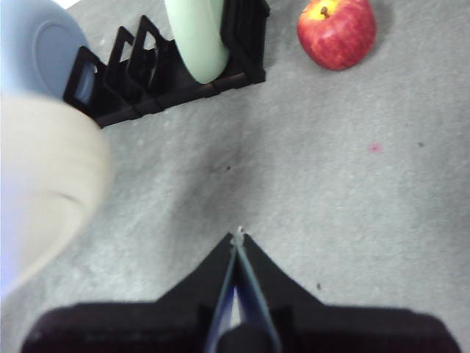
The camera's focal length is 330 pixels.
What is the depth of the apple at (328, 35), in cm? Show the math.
True span ≈ 7.4 cm
Edge pixels: (297, 35), (375, 35)
Span in pixels = 375 − 297 = 78 px
Depth = focal length × true span ÷ span in pixels = 330 × 7.4 ÷ 78 = 31.3 cm
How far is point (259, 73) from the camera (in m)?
0.399
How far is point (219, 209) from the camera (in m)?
0.371
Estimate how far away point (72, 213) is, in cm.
23.8
